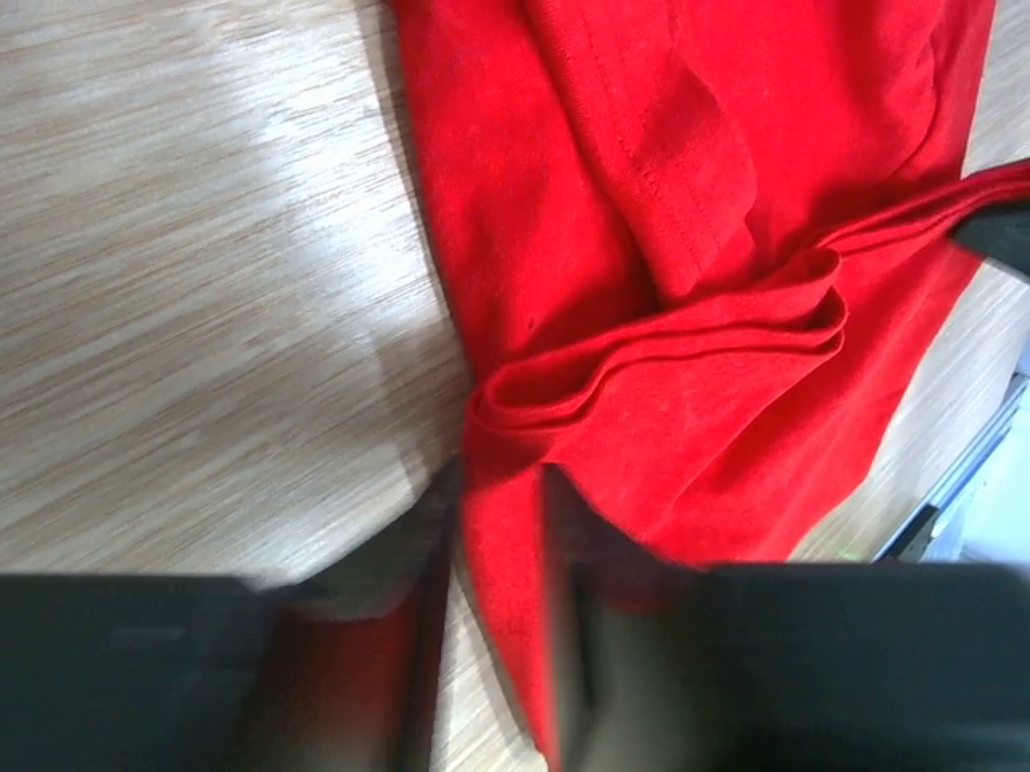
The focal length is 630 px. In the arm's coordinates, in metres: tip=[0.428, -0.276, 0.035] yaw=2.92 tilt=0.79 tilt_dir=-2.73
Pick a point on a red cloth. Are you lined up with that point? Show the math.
Red cloth: pixel (696, 200)
Going straight down, the gripper lands at: (496, 462)
Gap right in the picture: about 0.043 m
Gap up in the picture: about 0.059 m
Picture right, in the arm's axes = (cos(yaw), sin(yaw)) = (cos(2.92), sin(2.92)) = (-0.976, 0.220)
Picture up, in the arm's axes = (-sin(yaw), cos(yaw)) = (-0.220, -0.976)
Move = gap right * picture right + gap up * picture up = 0.043 * (-0.976, 0.220) + 0.059 * (-0.220, -0.976) = (-0.055, -0.048) m
Goal = tip + move = (0.428, -0.276) + (-0.055, -0.048) = (0.373, -0.324) m
Distance to move = sqrt((-0.055)^2 + (-0.048)^2) = 0.073 m
Lined up (within 0.02 m)? 0.073 >= 0.02, so no
